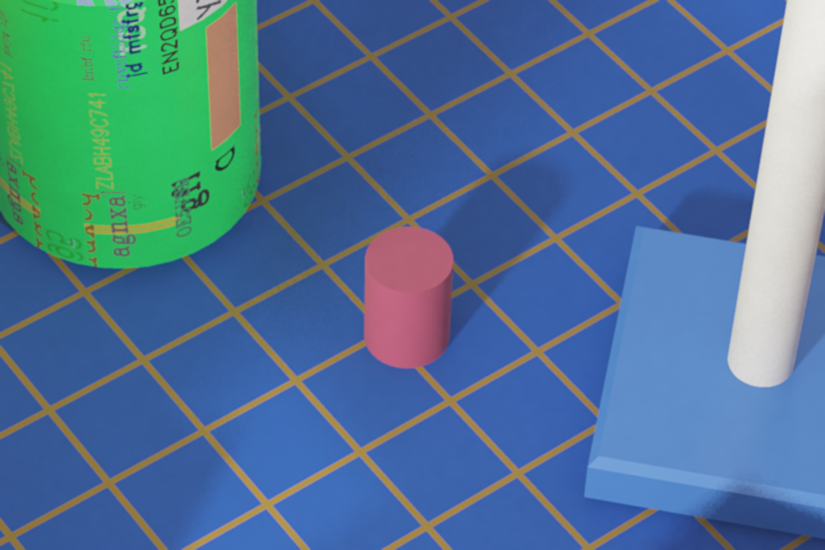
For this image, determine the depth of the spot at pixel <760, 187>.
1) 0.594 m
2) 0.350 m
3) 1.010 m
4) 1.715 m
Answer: 1)
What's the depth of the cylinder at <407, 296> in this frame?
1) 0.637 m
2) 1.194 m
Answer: 1)
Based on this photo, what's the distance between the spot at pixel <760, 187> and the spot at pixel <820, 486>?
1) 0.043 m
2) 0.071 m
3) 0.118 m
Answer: 2)
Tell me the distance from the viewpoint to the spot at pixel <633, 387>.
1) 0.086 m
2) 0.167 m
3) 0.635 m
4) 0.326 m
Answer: 3)
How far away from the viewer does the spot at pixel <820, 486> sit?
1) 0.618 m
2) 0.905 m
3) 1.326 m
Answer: 1)
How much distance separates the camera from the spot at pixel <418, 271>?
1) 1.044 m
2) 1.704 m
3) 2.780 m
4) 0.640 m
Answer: 4)
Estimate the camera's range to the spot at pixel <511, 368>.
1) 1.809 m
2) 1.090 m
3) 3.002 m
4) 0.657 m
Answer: 4)
